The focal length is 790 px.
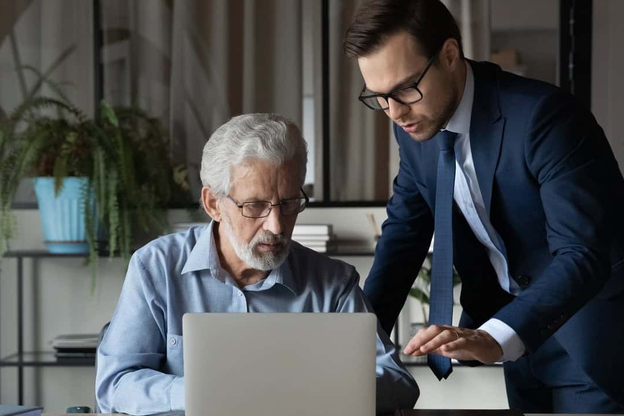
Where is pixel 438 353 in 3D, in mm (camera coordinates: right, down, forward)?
(208, 238, 1301)

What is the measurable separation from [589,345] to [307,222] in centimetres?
198

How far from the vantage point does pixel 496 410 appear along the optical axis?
1417 millimetres

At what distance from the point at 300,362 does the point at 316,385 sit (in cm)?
5

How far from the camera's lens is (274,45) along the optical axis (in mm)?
3648

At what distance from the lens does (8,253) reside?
343cm

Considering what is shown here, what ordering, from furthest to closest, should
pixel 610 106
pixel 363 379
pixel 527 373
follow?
1. pixel 610 106
2. pixel 527 373
3. pixel 363 379

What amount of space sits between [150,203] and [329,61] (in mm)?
1039

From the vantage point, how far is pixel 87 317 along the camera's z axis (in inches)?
143

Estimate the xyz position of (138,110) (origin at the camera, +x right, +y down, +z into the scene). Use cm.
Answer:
(-76, -43, 350)

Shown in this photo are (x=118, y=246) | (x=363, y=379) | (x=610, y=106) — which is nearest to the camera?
(x=363, y=379)

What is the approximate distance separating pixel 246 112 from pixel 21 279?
126cm

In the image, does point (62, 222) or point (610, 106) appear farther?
point (610, 106)

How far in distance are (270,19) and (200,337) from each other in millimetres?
2593

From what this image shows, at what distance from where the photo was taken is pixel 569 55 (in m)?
3.48

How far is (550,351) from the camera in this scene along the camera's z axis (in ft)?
6.11

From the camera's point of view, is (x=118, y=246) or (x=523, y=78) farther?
(x=118, y=246)

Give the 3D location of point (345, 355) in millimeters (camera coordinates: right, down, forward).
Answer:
(54, 239, 1282)

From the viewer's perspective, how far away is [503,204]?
1.78 m

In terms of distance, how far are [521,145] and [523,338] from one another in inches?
17.5

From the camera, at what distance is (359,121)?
362cm

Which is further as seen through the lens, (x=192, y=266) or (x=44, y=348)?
(x=44, y=348)

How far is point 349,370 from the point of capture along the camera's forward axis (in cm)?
128
